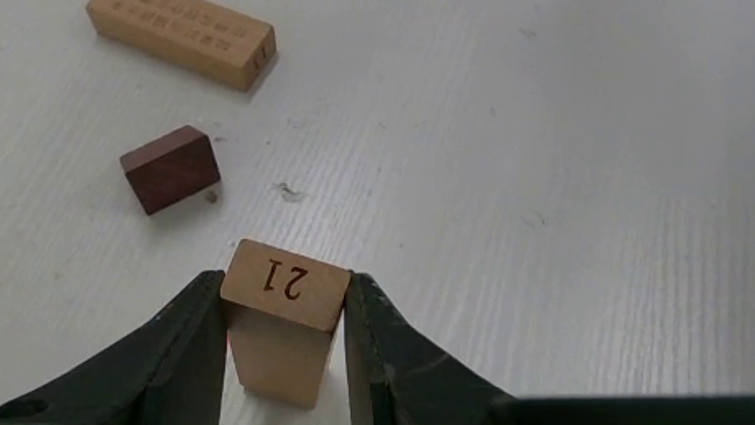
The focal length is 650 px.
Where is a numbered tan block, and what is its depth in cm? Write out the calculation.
Location: (283, 298)
Endpoints: (226, 308), (331, 340)
Span in pixels = √((331 − 226)² + (340 − 308)²) = 110 px
True span ≈ 2.3 cm
Depth = focal length × true span / span in pixels = 650 × 2.3 / 110 = 13.6 cm
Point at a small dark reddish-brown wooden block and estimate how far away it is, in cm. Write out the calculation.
Location: (175, 167)
Endpoints: (132, 186), (211, 149)
Span in pixels = √((211 − 132)² + (186 − 149)²) = 87 px
True span ≈ 2.9 cm
Depth = focal length × true span / span in pixels = 650 × 2.9 / 87 = 21.7 cm
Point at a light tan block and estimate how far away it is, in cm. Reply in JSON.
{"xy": [196, 35], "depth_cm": 24.8}
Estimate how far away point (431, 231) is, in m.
0.221
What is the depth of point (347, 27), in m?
0.265
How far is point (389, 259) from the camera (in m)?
0.217
